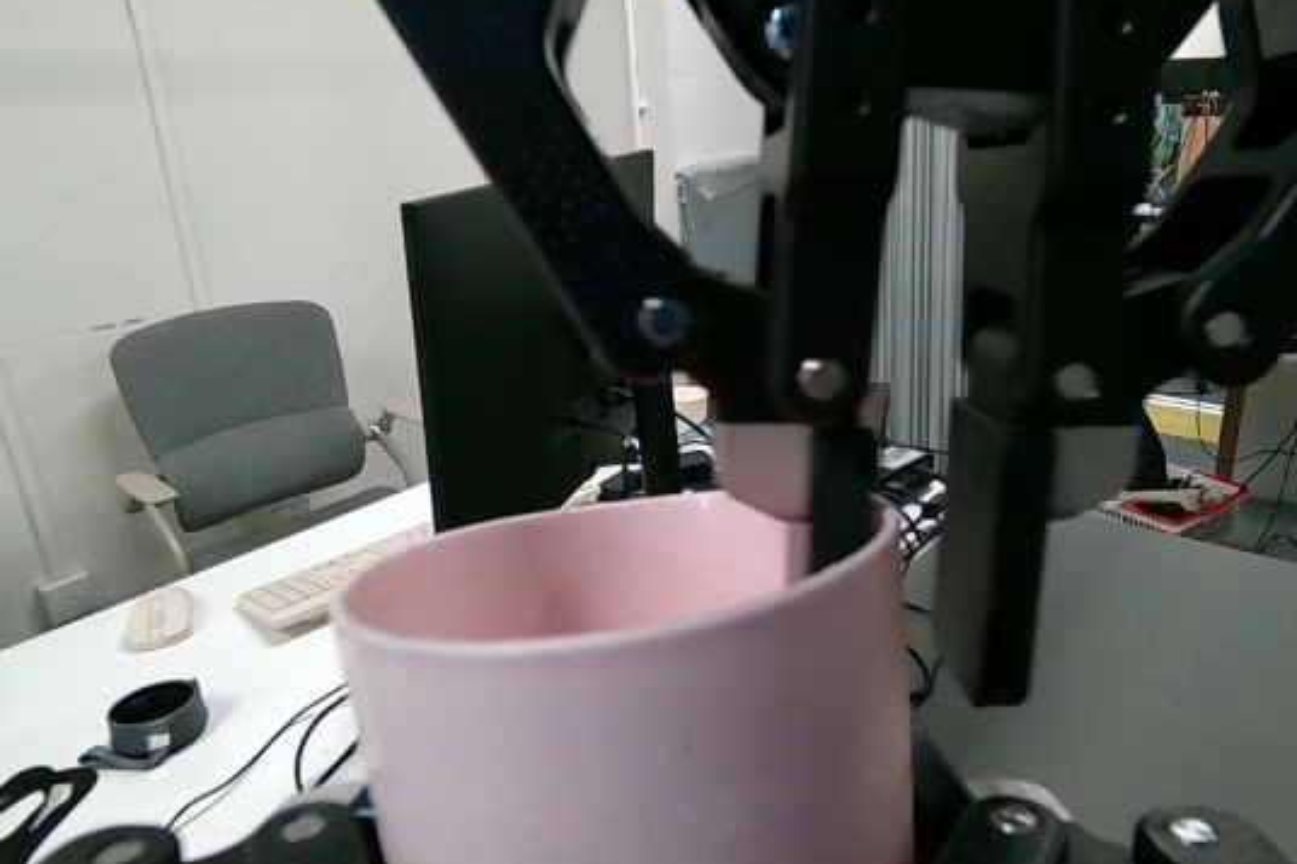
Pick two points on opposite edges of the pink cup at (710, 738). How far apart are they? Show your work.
Physical span ≈ 6.4 cm
Endpoints: (366, 756), (907, 728)
Apparent span = sqrt((907 - 366)^2 + (756 - 728)^2) = 542 px
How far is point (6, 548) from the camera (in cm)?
188.4
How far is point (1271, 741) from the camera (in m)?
0.761
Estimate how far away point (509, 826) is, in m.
0.097
